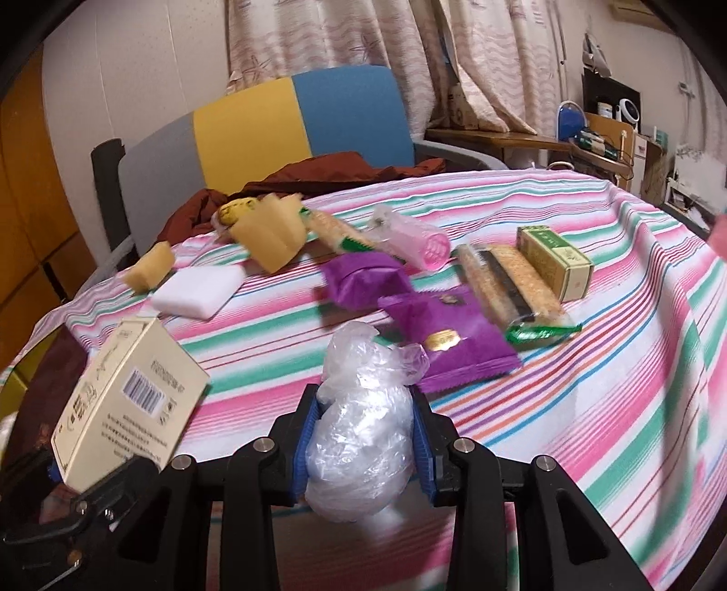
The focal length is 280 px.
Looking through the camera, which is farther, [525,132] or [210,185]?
[525,132]

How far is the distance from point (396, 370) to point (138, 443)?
12.7cm

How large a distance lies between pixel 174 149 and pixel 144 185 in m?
0.175

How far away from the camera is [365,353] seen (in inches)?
4.02

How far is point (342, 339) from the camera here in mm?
109

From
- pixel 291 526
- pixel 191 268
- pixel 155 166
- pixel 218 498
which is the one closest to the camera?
pixel 218 498

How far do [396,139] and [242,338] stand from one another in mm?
958

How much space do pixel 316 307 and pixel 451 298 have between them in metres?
0.095

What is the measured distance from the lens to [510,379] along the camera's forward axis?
0.125 metres

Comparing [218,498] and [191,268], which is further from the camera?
[191,268]

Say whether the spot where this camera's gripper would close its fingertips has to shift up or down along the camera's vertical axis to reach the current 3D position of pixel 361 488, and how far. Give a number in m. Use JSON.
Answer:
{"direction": "down", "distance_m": 0.017}

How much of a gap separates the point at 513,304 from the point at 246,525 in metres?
0.157

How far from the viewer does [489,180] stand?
1.266 ft

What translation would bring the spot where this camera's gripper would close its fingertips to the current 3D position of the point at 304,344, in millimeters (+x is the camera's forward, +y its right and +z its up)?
(39, -36, 21)

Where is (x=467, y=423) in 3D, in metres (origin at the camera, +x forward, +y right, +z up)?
(0.112, 0.047, -0.046)

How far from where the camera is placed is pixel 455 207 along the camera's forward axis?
31.0 centimetres

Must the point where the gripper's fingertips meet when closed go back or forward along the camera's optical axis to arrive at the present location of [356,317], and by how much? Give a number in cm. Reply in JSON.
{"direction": "forward", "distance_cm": 5.2}

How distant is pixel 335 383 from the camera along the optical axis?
0.100m

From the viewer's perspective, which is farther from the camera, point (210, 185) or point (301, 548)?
point (210, 185)

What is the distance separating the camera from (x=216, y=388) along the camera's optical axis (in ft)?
0.484

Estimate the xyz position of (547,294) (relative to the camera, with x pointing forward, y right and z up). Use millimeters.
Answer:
(148, 117, 15)

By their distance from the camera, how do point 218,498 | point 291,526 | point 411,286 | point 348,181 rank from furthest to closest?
1. point 348,181
2. point 411,286
3. point 291,526
4. point 218,498

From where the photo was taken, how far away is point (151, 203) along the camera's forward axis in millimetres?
742

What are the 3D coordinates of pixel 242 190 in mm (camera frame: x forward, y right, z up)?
(517, -254, 275)

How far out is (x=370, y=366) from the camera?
0.329 feet

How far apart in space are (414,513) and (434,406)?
5.1cm

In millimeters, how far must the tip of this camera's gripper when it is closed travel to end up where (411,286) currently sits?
74
